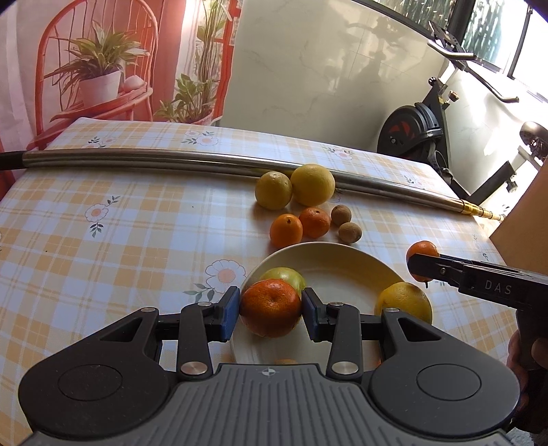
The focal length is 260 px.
* **tangerine pixel:** [271, 307]
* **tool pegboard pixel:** not in the image
* **exercise bike pixel:** [418, 134]
* **distance from camera to pixel [405, 173] (meters):** 0.52
* **pale wall position in the image:** [325, 69]
* **proximity winner the plate located at [343, 261] vs pixel [226, 24]:** plate located at [343, 261]
* **pixel [333, 119] range from camera (meters):** 1.42
